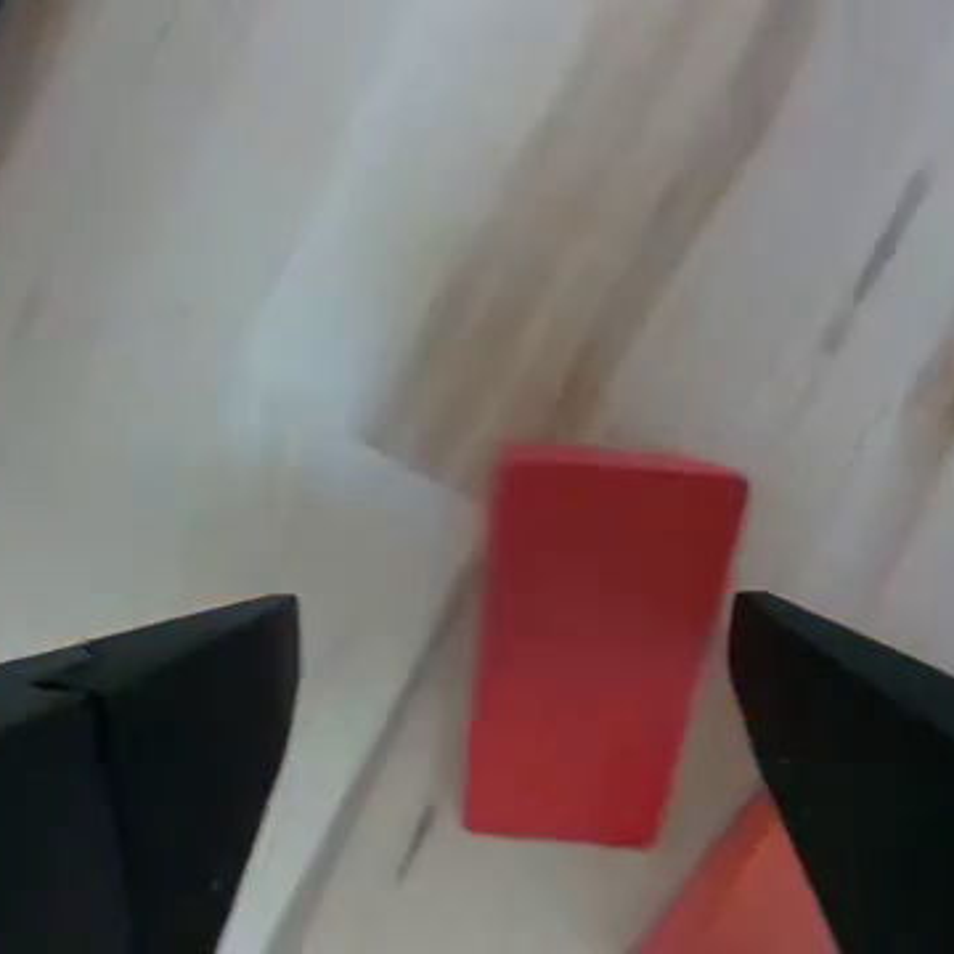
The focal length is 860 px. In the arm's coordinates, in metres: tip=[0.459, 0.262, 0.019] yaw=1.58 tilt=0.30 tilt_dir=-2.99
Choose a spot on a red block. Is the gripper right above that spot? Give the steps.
Red block: at (616, 526)
Spot straight below the gripper: (517, 634)
Offset right in the picture ≈ 0.011 m
Offset up in the picture ≈ 0.015 m
Picture right, in the arm's axes = (cos(yaw), sin(yaw)) = (cos(1.58), sin(1.58)) = (-0.009, 1.000)
Picture up, in the arm's axes = (-sin(yaw), cos(yaw)) = (-1.000, -0.009)
Move = offset right × picture right + offset up × picture up = 0.011 × (-0.009, 1.000) + 0.015 × (-1.000, -0.009) = (-0.015, 0.011) m
Goal = tip + move = (0.459, 0.262) + (-0.015, 0.011) = (0.444, 0.273) m
Length of the move = √((-0.015)² + 0.011²) = 0.019 m
Lined up (within 0.02 m)? 0.019 < 0.02, so yes
